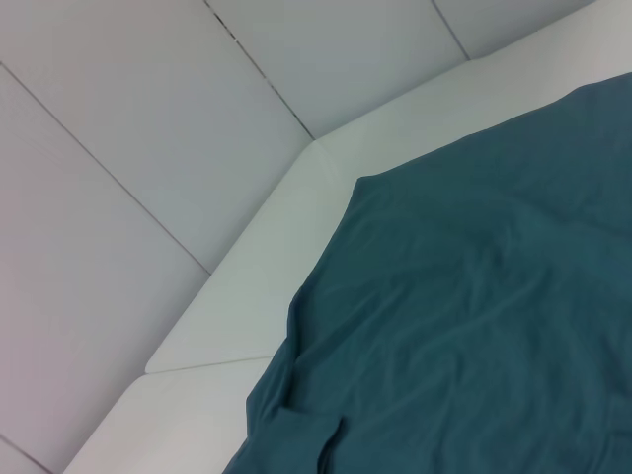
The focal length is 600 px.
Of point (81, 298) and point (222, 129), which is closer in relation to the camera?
point (81, 298)

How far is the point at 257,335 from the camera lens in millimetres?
730

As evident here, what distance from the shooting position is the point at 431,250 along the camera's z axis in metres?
0.61

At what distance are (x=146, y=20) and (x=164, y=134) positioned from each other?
211mm

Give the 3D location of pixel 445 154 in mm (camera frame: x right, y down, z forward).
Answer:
(157, -107, 755)

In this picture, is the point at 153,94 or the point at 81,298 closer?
the point at 81,298

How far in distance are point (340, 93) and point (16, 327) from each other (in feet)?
2.27

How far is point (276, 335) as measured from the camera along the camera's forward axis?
695 millimetres

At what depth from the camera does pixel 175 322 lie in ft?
3.32

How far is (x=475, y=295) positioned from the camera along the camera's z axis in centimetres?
50.7

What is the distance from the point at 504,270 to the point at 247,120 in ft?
2.58

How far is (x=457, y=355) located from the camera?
0.47 m

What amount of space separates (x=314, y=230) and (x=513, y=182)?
0.33 metres

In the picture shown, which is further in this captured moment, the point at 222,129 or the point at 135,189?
the point at 222,129

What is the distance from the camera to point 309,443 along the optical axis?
491mm

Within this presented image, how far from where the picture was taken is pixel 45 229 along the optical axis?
35.21 inches

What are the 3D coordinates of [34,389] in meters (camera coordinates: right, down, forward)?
(-0.403, 0.210, 0.849)
